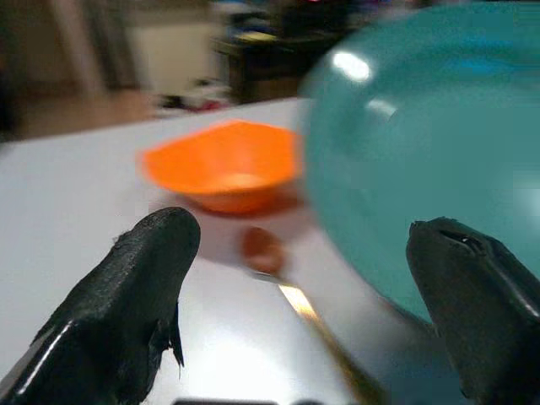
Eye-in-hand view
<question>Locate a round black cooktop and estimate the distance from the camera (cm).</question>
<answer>round black cooktop not visible</answer>
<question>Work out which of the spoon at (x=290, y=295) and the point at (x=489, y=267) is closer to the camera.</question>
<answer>the point at (x=489, y=267)</answer>
